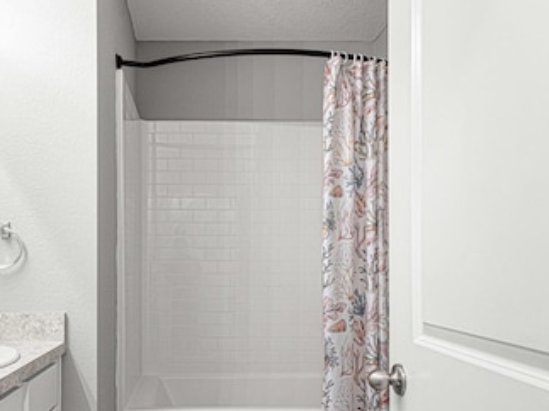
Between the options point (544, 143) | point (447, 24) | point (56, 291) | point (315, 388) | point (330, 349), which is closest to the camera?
point (544, 143)

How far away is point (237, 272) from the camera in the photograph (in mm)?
3545

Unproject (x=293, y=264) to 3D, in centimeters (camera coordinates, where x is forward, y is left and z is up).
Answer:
(361, -10, -35)

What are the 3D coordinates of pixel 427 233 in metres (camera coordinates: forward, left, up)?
(1.17, -0.28, -0.05)

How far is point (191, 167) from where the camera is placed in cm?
355

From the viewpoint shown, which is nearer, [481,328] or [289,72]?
[481,328]

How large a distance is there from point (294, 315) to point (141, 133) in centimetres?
137

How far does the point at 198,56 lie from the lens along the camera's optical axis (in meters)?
2.82

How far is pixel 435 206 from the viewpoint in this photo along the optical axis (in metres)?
1.13

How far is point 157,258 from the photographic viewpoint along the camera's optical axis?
346cm

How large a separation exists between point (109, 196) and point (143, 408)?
0.96m

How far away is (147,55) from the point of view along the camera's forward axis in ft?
11.9

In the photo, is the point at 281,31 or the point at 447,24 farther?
the point at 281,31

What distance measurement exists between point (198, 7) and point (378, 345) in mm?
1894

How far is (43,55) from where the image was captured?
2.10 m

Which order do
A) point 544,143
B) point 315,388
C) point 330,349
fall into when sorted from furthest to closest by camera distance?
point 315,388 → point 330,349 → point 544,143

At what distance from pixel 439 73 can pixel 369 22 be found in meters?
2.50

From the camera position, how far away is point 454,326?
105 centimetres

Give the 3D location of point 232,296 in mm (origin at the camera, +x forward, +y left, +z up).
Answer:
(3527, 251, -532)

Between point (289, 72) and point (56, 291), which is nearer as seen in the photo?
point (56, 291)

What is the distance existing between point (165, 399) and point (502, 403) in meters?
2.59

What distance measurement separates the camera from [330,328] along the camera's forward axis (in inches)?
101

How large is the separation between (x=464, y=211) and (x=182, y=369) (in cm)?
271
